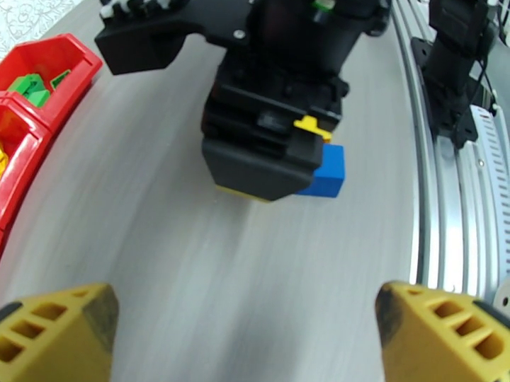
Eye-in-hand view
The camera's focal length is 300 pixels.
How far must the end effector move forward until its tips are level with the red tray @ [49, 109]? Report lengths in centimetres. 21.5
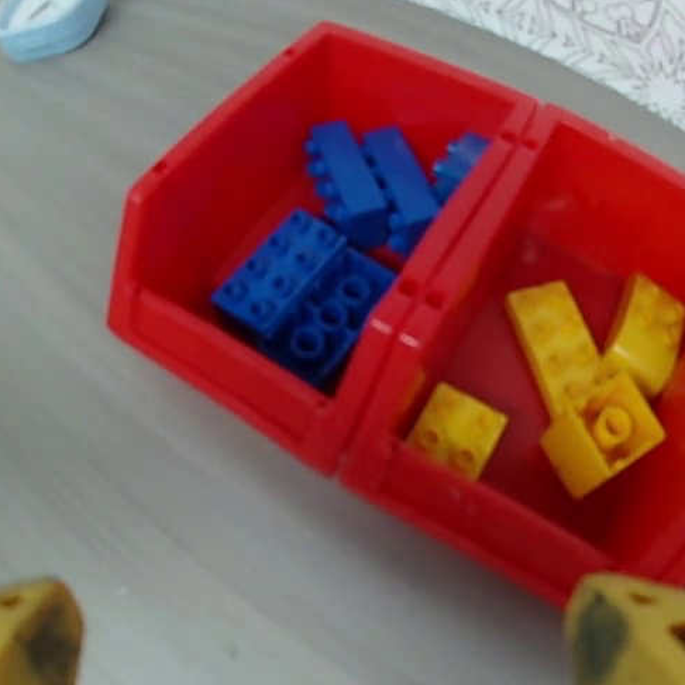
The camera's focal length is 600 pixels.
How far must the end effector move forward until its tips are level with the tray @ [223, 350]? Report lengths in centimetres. 13.8
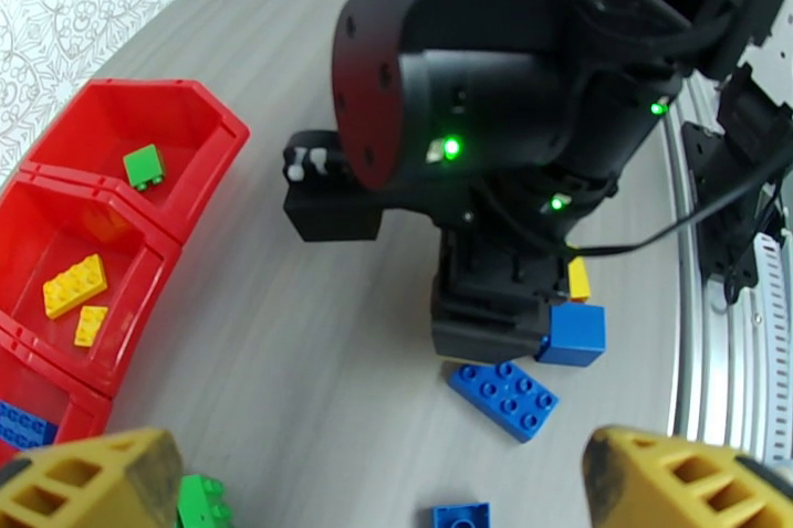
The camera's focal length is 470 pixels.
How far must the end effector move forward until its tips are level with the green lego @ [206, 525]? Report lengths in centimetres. 5.4
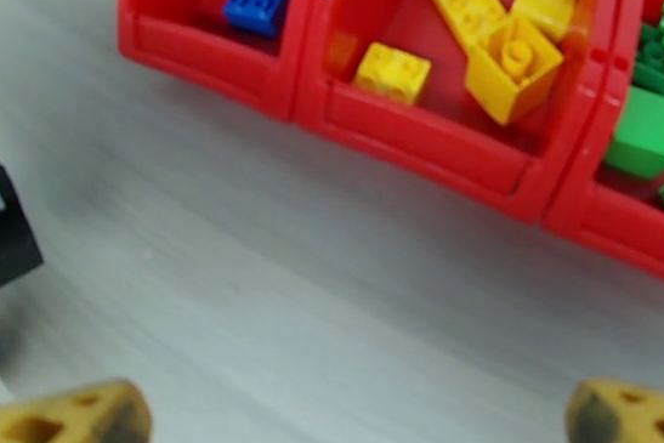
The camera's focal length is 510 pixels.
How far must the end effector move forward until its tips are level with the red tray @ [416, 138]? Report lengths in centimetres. 14.0
